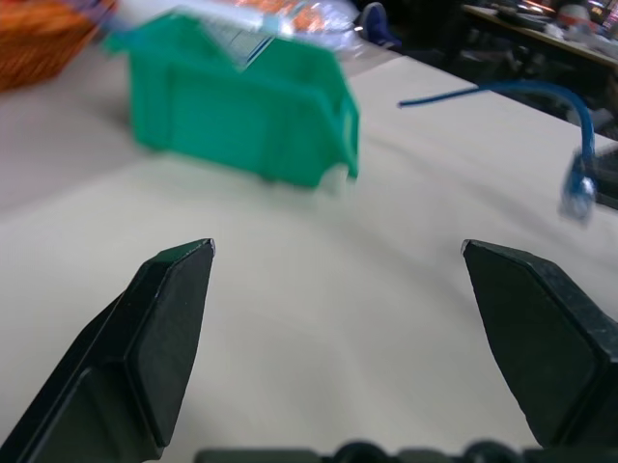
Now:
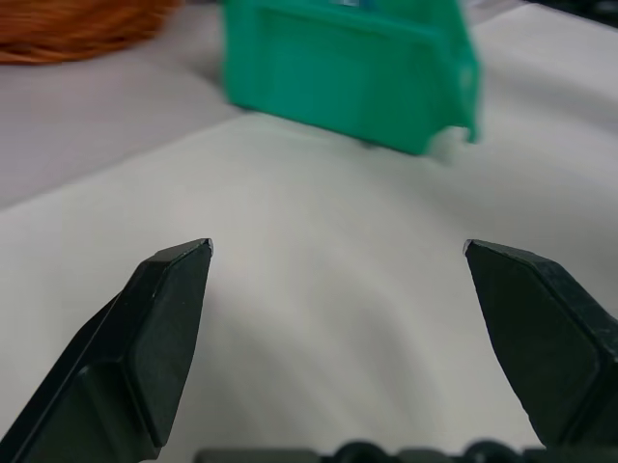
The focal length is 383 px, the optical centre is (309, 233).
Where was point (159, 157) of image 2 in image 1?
[69, 198]
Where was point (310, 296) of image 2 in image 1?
[222, 317]
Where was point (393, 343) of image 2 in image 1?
[294, 350]
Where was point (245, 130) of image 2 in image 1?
[155, 170]
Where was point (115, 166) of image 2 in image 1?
[22, 208]
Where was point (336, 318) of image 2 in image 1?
[245, 334]
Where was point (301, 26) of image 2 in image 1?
[204, 82]
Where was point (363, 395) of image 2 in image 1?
[270, 395]
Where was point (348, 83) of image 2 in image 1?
[248, 130]
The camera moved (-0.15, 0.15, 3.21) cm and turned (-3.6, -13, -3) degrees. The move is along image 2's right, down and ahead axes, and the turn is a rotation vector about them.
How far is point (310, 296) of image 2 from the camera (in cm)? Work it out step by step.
In image 1: (222, 317)
Lens distortion: small
With the camera's turn undone = (222, 317) rotated by (3.6, 13, 3) degrees = (307, 288)
Shift in y = 288 - 296 = -8 px, too small to triangulate
Depth ≈ 16.2 cm
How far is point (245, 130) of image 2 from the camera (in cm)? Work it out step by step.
In image 1: (155, 170)
Lens distortion: small
With the camera's turn undone = (155, 170) rotated by (3.6, 13, 3) degrees = (252, 144)
Shift in y = 144 - 130 = 14 px
Pixels from centre = 144 - 233 = -89 px
Depth = (focal length × move down - pixels from centre × move ahead) / shift = (383 × 0.15 - (-89) × 3.21) / 14 = (57.45 - (-285.69)) / 14 = 343.14 / 14 = 24.5 cm
